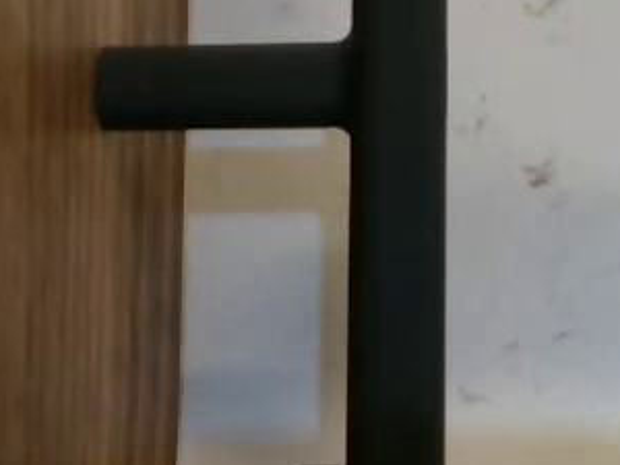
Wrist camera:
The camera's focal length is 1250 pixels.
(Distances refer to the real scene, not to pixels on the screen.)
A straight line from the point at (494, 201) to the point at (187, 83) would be 8.3 cm long.
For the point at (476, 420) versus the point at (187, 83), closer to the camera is the point at (187, 83).
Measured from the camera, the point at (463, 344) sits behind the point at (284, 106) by 5.9 cm.
